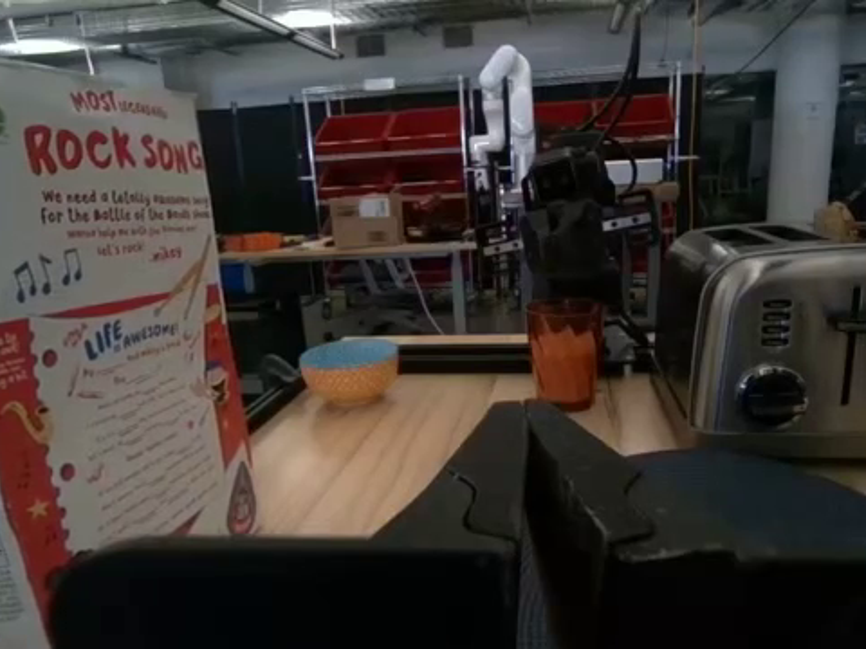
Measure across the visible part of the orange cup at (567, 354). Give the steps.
True span ≈ 7.3 cm
Opposite edges: (531, 354), (598, 354)
Apparent span = 598 - 531 = 67 px
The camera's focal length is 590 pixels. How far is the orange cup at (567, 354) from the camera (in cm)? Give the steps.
Depth = focal length × true span / apparent span = 590 × 7.3 / 67 = 64.3 cm
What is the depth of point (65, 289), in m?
0.28
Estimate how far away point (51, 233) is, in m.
0.27
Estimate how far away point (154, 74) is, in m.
5.37
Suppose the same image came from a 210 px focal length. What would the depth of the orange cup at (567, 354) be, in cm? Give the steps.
Depth = focal length × true span / apparent span = 210 × 7.3 / 67 = 22.9 cm
